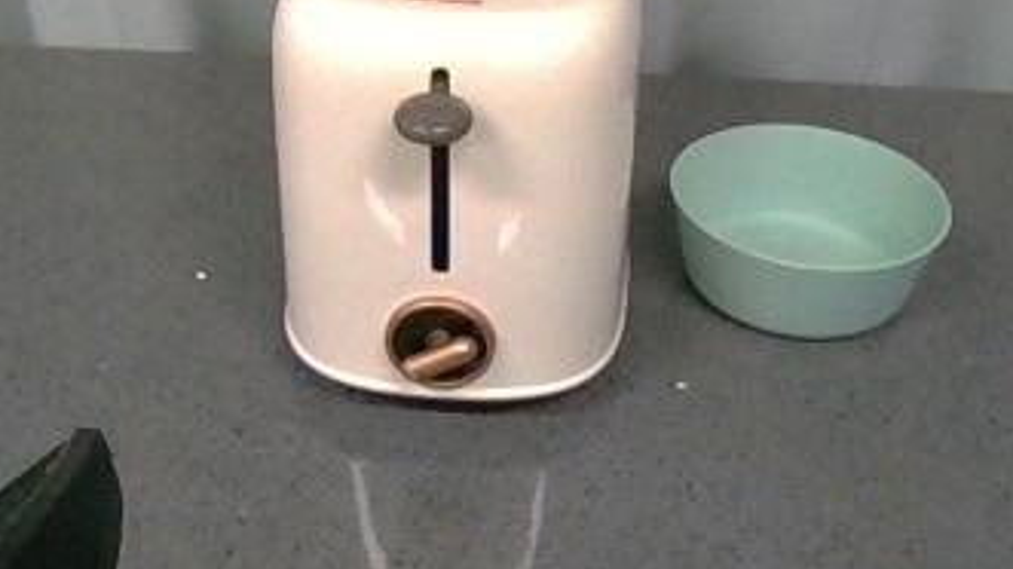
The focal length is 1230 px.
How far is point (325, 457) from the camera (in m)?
0.451
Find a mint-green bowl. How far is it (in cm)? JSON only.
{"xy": [809, 224], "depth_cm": 58.6}
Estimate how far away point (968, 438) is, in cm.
46.7
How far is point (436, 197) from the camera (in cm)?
40.7
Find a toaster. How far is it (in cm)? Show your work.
Pixel: (457, 102)
Endpoints: (276, 122), (631, 122)
Span in the image = 631 − 276 = 355 px
Physical span ≈ 12.1 cm
Distance from the camera = focal length × physical span / span in the image = 1230 × 12.1 / 355 = 41.9 cm
